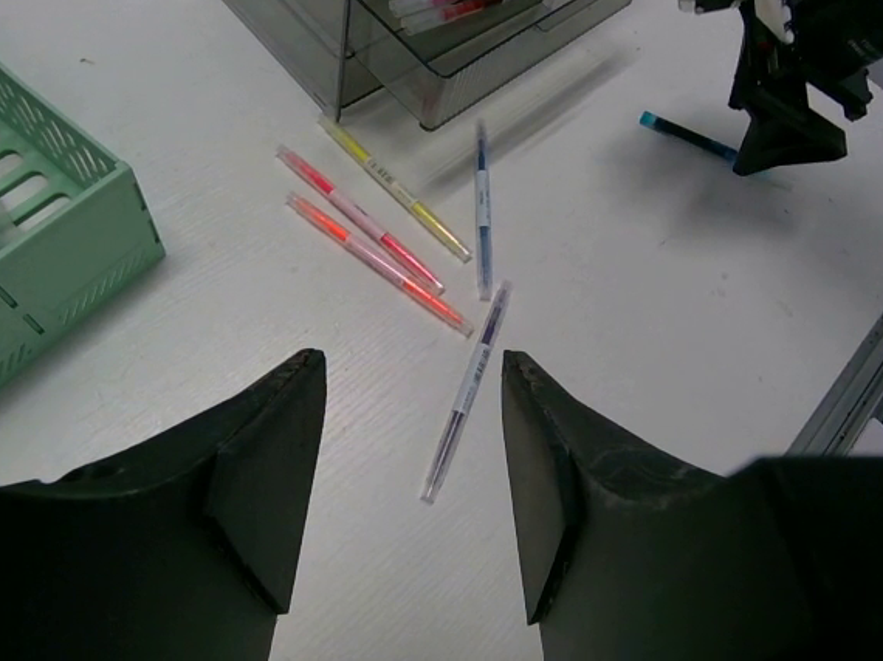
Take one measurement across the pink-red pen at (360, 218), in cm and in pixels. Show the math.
Physical span: about 15.4 cm
Endpoints: (281, 148), (442, 291)
Span in pixels = sqrt((442 - 281)^2 + (291 - 148)^2) = 215 px
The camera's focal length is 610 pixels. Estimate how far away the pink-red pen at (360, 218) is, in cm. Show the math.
Depth = focal length * physical span / span in pixels = 610 * 15.4 / 215 = 43.7 cm
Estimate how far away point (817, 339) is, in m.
0.45
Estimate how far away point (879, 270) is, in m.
0.49
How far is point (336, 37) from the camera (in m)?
0.39
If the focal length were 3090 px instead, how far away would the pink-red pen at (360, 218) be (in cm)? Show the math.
Depth = focal length * physical span / span in pixels = 3090 * 15.4 / 215 = 221.3 cm
